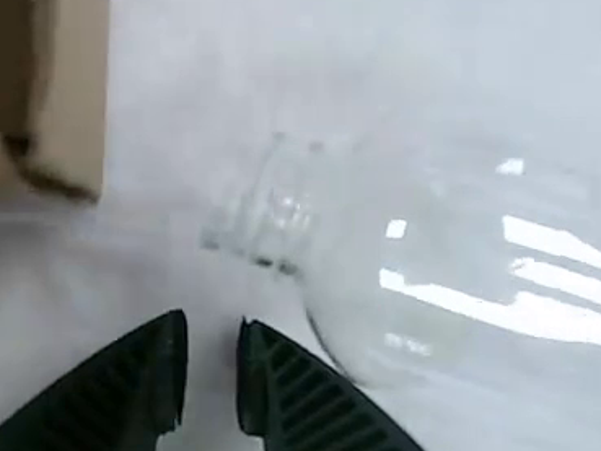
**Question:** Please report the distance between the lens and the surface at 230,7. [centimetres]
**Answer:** 15.7cm.

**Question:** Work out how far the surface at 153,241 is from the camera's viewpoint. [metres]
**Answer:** 0.155m.

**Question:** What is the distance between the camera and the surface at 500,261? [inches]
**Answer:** 6.3in.

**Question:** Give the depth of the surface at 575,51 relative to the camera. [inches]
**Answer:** 6.6in.

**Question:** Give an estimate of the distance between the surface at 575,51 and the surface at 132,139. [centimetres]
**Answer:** 9.7cm.

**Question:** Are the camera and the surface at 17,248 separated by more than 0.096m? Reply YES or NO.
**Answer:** YES.

